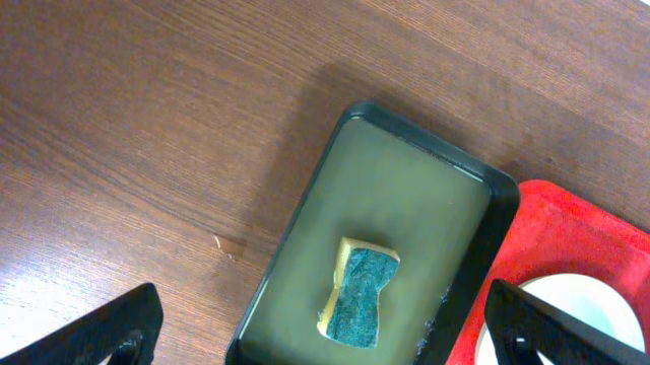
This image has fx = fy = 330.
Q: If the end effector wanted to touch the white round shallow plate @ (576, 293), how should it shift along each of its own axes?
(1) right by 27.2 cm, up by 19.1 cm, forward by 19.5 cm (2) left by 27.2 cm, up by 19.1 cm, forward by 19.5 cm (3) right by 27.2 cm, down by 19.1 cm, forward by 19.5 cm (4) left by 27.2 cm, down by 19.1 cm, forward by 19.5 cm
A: (3)
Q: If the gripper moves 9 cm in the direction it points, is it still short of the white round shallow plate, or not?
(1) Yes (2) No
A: (1)
